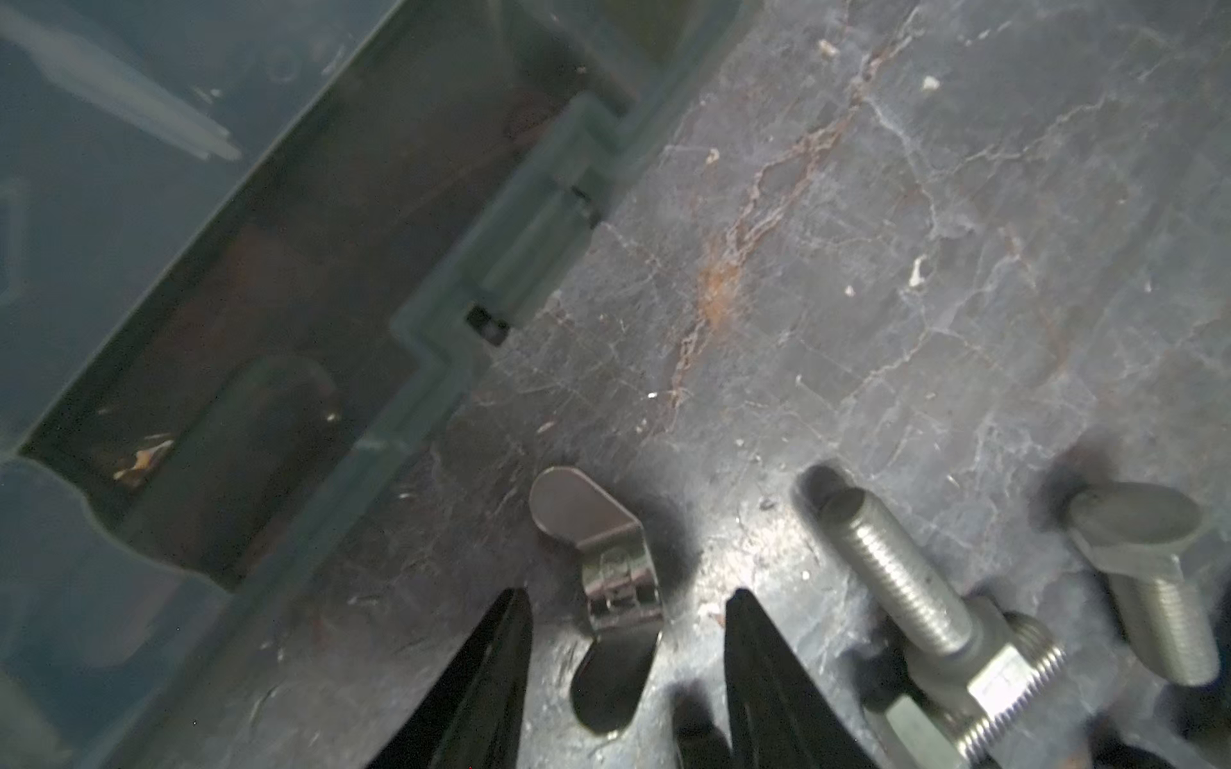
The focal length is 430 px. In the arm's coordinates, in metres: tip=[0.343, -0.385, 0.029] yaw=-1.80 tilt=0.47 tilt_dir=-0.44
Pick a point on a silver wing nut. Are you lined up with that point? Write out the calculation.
Silver wing nut: at (616, 578)
Going straight down, the gripper lands at: (616, 601)
Error right in the picture ~ 0.000 m
Error up in the picture ~ 0.004 m
Picture right, in the arm's axes = (cos(yaw), sin(yaw)) = (cos(-1.80), sin(-1.80)) = (-0.227, -0.974)
Picture up, in the arm's axes = (-sin(yaw), cos(yaw)) = (0.974, -0.227)
Move = error right * picture right + error up * picture up = 0.000 * (-0.227, -0.974) + 0.004 * (0.974, -0.227) = (0.004, -0.001) m
New position = tip + move = (0.343, -0.385) + (0.004, -0.001) = (0.347, -0.386) m
Distance to move = sqrt(0.004**2 + (-0.001)**2) = 0.004 m
Lined up (within 0.02 m)? 0.004 < 0.02, so yes
